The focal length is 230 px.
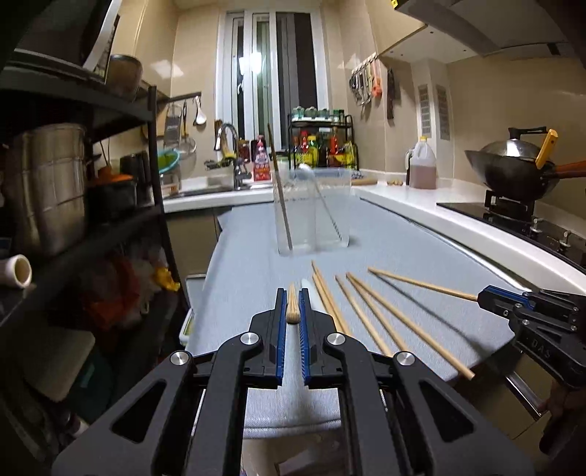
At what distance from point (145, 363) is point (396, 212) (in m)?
0.883

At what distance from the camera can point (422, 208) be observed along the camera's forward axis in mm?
524

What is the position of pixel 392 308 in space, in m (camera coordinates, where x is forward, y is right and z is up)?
(0.249, 0.122, -0.086)

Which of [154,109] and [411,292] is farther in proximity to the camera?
[154,109]

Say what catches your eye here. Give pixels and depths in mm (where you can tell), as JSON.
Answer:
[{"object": "wok", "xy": [513, 168]}, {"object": "steel pot", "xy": [47, 187]}, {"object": "grey mat", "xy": [248, 256], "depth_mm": 421}, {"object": "oil jug", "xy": [423, 165], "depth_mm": 859}, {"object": "wooden chopstick", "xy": [292, 311]}, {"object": "black shelf rack", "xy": [153, 154], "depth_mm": 704}]

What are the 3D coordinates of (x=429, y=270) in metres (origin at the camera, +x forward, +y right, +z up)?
(0.329, 0.229, -0.053)

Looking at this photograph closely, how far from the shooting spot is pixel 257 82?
1.290m

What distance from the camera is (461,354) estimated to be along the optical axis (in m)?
0.159

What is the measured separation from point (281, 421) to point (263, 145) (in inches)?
54.64

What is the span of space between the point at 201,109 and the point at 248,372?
154.2 centimetres

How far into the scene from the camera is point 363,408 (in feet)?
0.140

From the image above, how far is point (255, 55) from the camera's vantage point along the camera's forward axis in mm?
1208

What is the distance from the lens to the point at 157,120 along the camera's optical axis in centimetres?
113.9

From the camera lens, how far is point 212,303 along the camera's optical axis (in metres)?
0.281

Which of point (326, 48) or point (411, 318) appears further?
point (326, 48)

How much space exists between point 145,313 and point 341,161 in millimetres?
1282

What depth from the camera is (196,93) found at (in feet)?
3.737

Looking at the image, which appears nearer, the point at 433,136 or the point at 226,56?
the point at 433,136
